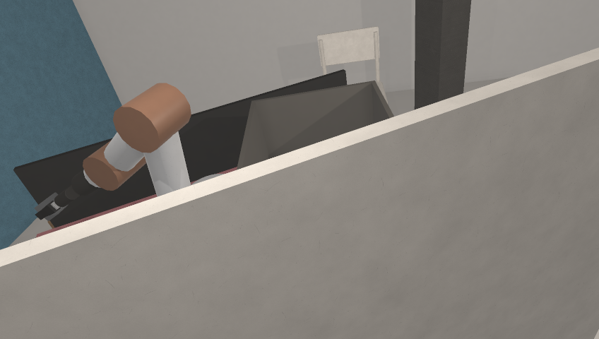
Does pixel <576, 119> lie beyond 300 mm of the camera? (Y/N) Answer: Y
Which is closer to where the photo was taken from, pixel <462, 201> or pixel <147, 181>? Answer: It's pixel <462, 201>.
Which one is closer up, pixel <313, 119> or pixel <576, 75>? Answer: Pixel <576, 75> sits closer.
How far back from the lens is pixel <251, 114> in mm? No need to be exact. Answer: Approximately 1111 mm.
